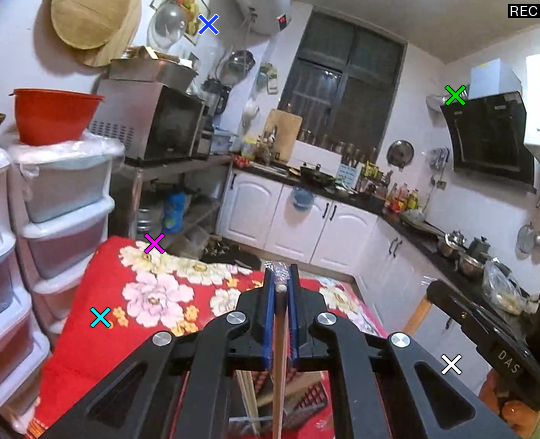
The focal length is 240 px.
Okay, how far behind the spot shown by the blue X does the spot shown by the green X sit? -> 196 millimeters.
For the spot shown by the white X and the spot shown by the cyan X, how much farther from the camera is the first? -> 237 millimeters.
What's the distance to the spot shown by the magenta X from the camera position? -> 861 millimeters.
